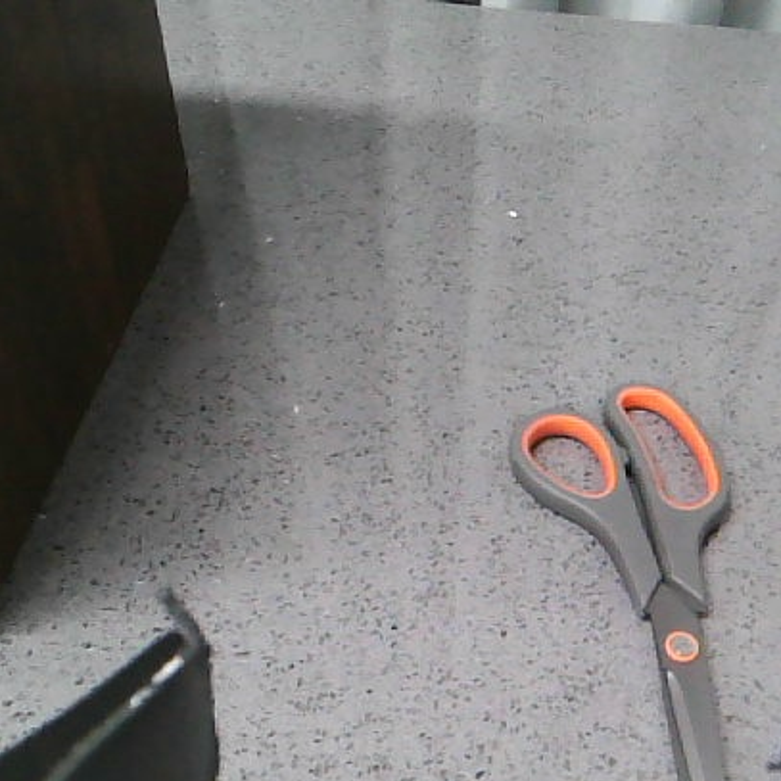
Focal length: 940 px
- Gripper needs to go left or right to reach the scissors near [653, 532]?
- right
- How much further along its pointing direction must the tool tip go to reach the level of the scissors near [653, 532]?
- approximately 19.7 cm
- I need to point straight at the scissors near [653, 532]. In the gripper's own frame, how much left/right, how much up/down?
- 5.1 cm to the right / 7.5 cm down
